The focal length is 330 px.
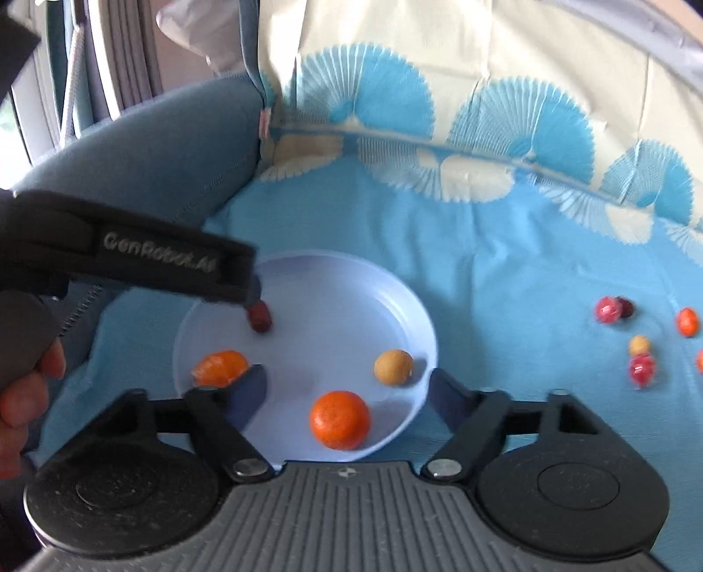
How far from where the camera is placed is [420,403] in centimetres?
20.3

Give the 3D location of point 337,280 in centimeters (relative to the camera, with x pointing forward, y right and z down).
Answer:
(29.9, -1.1, -1.4)

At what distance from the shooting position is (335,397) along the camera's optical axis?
200 mm

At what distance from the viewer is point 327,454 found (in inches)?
7.45

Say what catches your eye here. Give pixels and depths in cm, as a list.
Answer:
- dark red date [259, 319]: 25.9 cm
- tan longan [393, 366]: 22.4 cm
- pale lilac plate [352, 286]: 29.4 cm
- whole orange mandarin [339, 419]: 18.9 cm
- peeled mandarin [220, 368]: 21.2 cm

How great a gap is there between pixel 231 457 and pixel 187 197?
1.280 feet

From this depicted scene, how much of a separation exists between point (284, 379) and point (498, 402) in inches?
7.13

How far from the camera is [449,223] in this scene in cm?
39.3

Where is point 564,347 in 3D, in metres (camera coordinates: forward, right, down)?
(0.255, 0.199, 0.049)

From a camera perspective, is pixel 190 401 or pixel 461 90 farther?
pixel 461 90

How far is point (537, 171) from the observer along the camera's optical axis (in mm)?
470

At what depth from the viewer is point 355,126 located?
0.509m

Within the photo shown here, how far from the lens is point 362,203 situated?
16.84 inches

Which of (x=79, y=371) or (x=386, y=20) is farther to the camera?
(x=386, y=20)

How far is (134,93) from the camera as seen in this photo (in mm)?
626

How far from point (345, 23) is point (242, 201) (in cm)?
35.1

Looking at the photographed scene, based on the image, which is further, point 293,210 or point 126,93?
point 126,93

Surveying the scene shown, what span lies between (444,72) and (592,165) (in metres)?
0.305
